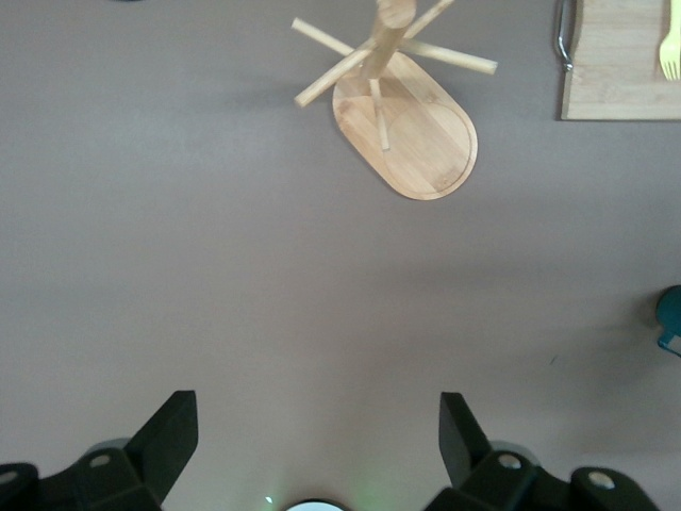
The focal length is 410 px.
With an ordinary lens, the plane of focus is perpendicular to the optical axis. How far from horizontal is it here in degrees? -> Approx. 12°.
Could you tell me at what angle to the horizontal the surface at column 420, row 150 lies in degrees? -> Approx. 1°.
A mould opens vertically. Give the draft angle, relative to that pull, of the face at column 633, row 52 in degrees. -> Approx. 89°.
